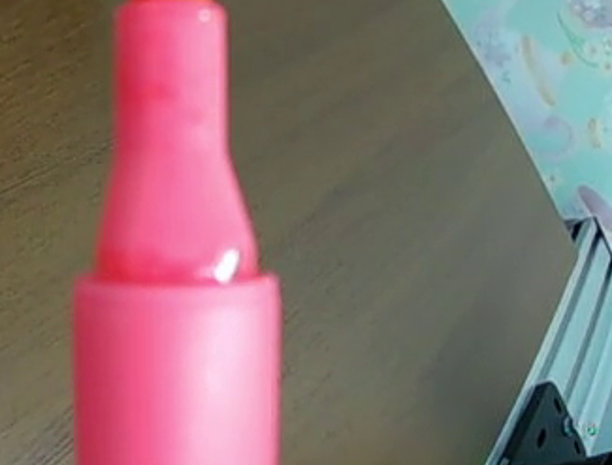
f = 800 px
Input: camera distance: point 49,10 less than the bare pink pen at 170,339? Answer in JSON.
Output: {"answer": false}
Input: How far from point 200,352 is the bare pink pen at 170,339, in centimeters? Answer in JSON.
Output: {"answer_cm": 0.2}
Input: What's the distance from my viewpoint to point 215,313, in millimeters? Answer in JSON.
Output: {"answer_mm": 51}
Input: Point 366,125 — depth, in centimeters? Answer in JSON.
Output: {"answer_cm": 41.5}
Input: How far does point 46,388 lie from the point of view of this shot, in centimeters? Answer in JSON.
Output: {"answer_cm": 23.4}
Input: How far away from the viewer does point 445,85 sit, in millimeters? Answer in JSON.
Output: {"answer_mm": 503}
